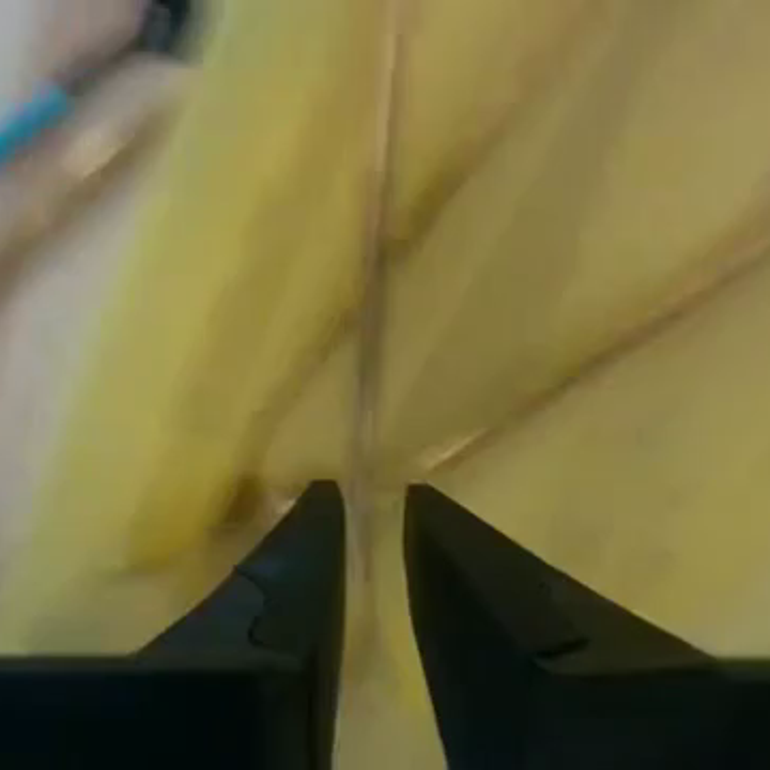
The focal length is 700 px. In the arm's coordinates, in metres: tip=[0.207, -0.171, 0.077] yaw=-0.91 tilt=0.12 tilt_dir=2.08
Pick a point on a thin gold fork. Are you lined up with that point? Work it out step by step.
Thin gold fork: pixel (377, 321)
Spot straight below the gripper: (388, 350)
Gap right in the image ≈ -0.003 m
Gap up in the image ≈ 0.009 m
Image right, in the arm's axes = (cos(yaw), sin(yaw)) = (cos(-0.91), sin(-0.91)) = (0.614, -0.790)
Image up, in the arm's axes = (-sin(yaw), cos(yaw)) = (0.790, 0.614)
Move = gap right × image right + gap up × image up = -0.003 × (0.614, -0.790) + 0.009 × (0.790, 0.614) = (0.005, 0.008) m
Target = tip + move = (0.207, -0.171) + (0.005, 0.008) = (0.212, -0.163) m
Length of the move = √(0.005² + 0.008²) = 0.009 m
Lined up (within 0.02 m)? 0.009 < 0.02, so yes
